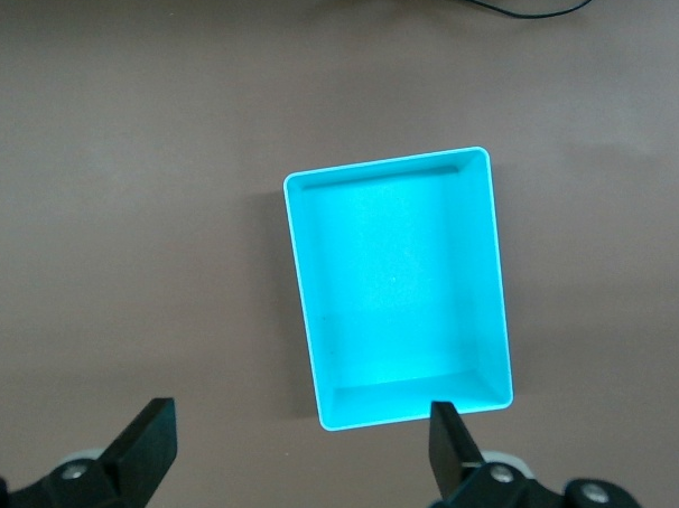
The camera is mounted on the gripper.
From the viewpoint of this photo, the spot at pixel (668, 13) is 23 inches away.
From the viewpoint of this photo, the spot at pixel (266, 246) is 24 inches away.
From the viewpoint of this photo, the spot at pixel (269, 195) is 24 inches away.
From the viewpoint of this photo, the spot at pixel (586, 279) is 24 inches away.
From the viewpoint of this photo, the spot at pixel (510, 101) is 23 inches away.
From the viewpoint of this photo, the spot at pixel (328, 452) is 25 inches away.
